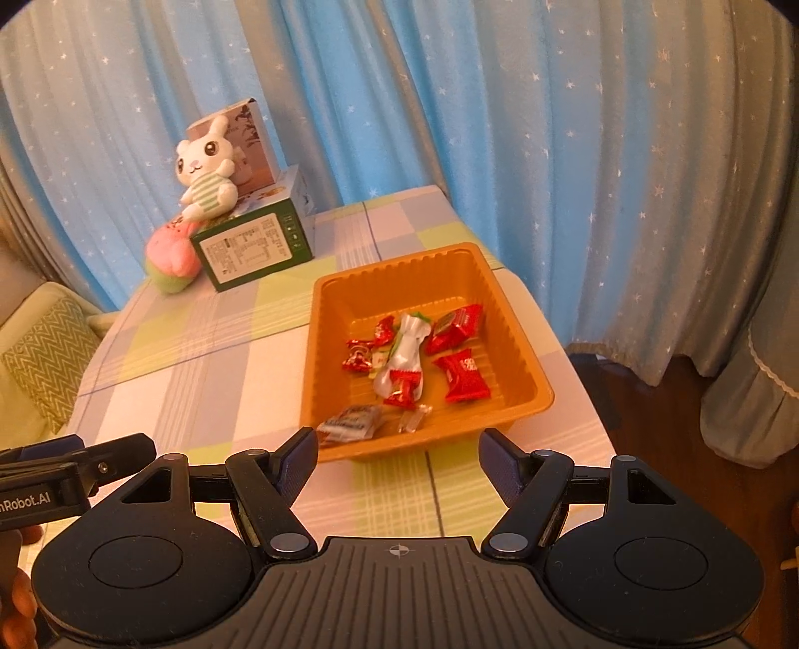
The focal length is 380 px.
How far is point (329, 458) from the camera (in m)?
0.29
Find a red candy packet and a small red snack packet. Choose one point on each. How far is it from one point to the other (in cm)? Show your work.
Red candy packet: at (403, 382), depth ≈ 38.5 cm
Small red snack packet: at (467, 384), depth ≈ 37.6 cm
Difference across the image ≈ 6.5 cm
Depth difference = 38.5 - 37.6 = 0.9 cm
Distance = sqrt(difference across the image^2 + depth difference^2) = sqrt(6.5^2 + 0.9^2) = 6.6 cm
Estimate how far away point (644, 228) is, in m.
0.85
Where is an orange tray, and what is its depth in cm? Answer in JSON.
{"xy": [434, 282], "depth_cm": 49.1}
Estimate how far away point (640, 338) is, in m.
1.09
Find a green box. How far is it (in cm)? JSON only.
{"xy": [264, 237], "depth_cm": 61.6}
